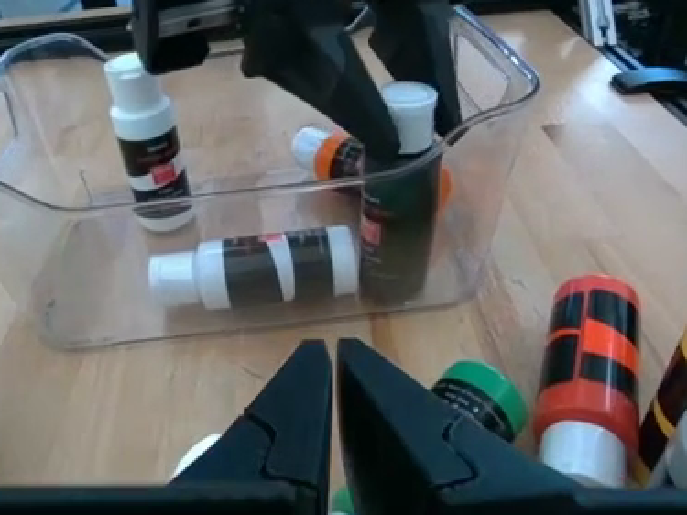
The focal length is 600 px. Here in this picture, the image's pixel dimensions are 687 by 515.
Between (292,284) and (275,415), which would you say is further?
(292,284)

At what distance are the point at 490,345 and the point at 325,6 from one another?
157 mm

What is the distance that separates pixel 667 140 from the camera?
0.406 metres

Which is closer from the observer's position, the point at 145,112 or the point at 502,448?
the point at 502,448

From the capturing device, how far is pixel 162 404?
24.4 cm

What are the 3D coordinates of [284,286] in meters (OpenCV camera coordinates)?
(-0.026, 0.013, 0.260)

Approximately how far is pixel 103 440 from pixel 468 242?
0.578ft

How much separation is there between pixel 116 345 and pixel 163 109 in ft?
0.380

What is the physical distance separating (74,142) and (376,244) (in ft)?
0.758

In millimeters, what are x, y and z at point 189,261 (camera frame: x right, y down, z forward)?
(-65, 2, 243)

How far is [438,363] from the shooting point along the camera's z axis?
0.855 feet

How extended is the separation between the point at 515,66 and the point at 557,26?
1.216 ft

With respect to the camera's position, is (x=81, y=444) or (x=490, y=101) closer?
(x=81, y=444)

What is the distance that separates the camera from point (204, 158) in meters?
0.414

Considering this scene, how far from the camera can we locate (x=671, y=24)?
63.5cm

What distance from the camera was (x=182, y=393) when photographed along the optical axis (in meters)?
0.249

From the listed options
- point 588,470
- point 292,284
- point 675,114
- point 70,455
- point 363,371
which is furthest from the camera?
point 675,114

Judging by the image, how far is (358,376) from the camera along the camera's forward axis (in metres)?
0.089

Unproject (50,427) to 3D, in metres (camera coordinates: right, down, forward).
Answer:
(-0.122, 0.071, 0.234)

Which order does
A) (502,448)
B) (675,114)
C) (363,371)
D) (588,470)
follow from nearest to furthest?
(502,448), (363,371), (588,470), (675,114)

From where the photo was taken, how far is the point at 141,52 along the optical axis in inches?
9.33

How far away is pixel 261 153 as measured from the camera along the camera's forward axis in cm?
41.9
